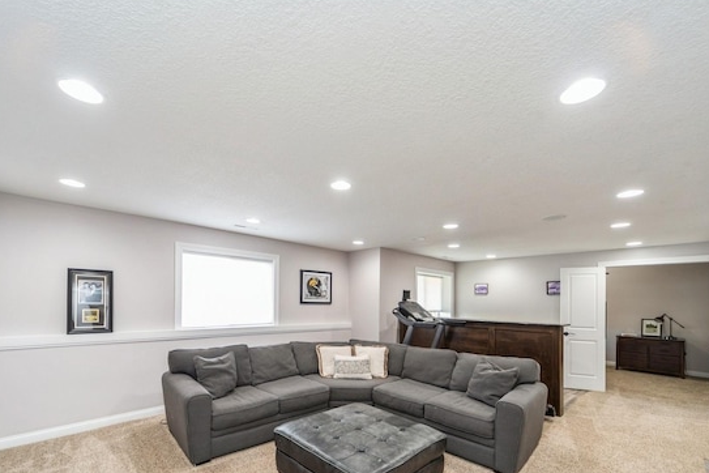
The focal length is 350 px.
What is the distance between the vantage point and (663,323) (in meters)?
7.43

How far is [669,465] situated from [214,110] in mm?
4641

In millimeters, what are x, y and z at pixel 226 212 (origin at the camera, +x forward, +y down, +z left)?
(3900, -264, 1438)

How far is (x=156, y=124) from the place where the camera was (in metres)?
1.94

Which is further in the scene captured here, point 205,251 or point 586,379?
point 586,379

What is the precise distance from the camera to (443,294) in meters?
8.32

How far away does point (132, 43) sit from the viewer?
131 cm

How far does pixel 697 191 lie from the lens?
10.0 ft

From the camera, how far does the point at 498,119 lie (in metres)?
1.89

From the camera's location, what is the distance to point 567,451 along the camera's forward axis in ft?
11.1

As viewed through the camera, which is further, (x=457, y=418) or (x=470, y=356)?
(x=470, y=356)

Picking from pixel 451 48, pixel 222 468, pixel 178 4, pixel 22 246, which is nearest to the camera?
pixel 178 4

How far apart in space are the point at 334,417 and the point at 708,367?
799 cm

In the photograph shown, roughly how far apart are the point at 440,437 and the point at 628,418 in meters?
3.36

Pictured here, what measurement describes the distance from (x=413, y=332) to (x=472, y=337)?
917mm

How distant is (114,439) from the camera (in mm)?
3264

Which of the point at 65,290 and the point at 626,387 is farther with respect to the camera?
the point at 626,387

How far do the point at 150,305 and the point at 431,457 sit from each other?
11.7 ft

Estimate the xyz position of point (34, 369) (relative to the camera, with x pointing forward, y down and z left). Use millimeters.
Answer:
(3270, 1303, 3144)

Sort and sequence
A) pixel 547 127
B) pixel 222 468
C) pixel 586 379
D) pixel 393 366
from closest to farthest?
pixel 547 127 → pixel 222 468 → pixel 393 366 → pixel 586 379

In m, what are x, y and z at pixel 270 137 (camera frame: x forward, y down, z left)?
(2.11, -0.58, 0.50)

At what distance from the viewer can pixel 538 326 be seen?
471 centimetres

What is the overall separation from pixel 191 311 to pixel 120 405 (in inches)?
51.4
